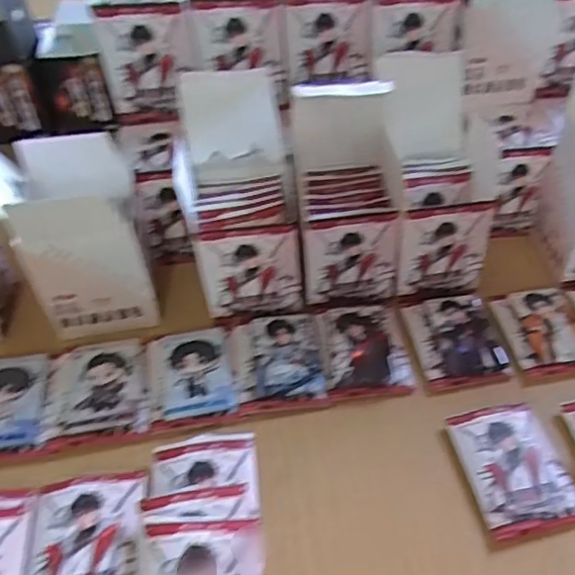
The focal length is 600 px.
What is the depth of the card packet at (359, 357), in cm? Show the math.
Edges: (356, 306), (373, 396)
Actual size ≈ 8.0 cm
Size in pixels = √((373 - 356)² + (396 - 306)²) = 92 px
Depth = focal length · actual size / size in pixels = 600 · 8.0 / 92 = 52.2 cm
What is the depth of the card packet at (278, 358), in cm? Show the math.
Edges: (271, 316), (284, 410)
Actual size ≈ 8.1 cm
Size in pixels = √((284 - 271)² + (410 - 316)²) = 95 px
Depth = focal length · actual size / size in pixels = 600 · 8.1 / 95 = 51.2 cm
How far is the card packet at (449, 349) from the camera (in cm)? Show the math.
Edges: (441, 297), (473, 385)
Actual size ≈ 8.4 cm
Size in pixels = √((473 - 441)² + (385 - 297)²) = 94 px
Depth = focal length · actual size / size in pixels = 600 · 8.4 / 94 = 53.6 cm
